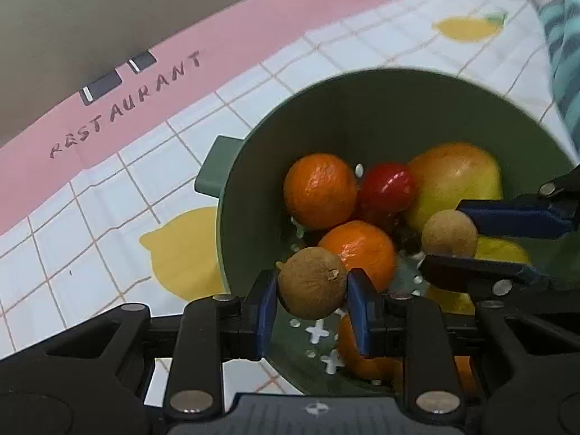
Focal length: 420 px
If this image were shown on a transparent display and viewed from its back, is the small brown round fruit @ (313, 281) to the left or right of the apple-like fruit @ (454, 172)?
right
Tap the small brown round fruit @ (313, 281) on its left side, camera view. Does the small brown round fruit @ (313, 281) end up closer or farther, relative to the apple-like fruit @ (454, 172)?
closer
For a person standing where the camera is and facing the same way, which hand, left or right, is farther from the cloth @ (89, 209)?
right
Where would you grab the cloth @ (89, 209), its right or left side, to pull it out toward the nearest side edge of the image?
left
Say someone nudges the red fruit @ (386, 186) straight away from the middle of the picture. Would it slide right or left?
right
